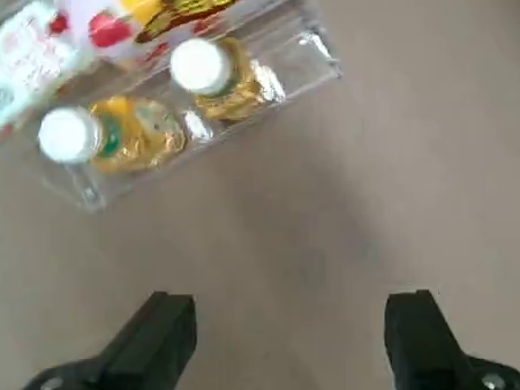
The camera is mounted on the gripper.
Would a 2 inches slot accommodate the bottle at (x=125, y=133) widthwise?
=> No.
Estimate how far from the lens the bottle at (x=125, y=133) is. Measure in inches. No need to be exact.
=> About 15 inches from the camera.
